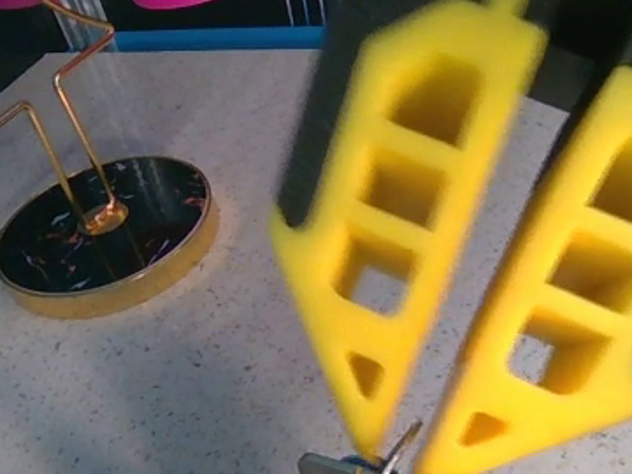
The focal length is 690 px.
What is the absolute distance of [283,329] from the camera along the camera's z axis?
1.302 ft

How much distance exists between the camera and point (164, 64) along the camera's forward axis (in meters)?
0.719

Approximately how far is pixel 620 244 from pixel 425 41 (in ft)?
0.113

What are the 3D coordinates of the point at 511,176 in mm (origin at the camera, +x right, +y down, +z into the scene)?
(135, -41, 472)

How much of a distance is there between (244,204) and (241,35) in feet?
1.008

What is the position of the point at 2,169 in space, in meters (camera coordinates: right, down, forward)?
(-0.270, -0.057, 0.606)

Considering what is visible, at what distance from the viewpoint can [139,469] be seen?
339 mm

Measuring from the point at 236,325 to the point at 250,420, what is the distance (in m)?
0.072

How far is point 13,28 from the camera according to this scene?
756 millimetres

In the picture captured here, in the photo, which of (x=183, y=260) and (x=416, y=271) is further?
(x=183, y=260)

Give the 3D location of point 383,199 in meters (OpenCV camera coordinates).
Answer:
(0.010, -0.005, 0.101)

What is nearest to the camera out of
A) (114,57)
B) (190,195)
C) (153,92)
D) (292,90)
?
(190,195)

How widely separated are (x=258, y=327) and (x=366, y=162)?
320 mm

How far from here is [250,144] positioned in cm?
56.4

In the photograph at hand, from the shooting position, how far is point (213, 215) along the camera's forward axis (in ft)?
1.564

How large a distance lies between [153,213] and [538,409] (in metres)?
0.415

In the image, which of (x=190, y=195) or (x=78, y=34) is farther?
(x=78, y=34)

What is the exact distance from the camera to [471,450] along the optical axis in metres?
0.091

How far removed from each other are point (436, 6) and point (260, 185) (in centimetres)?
43.5

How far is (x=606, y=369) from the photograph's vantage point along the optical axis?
0.085 m

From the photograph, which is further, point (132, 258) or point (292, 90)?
point (292, 90)

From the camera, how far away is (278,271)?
1.438 feet

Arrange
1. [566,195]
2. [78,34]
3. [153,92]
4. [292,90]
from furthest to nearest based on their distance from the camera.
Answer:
[78,34] > [153,92] > [292,90] > [566,195]
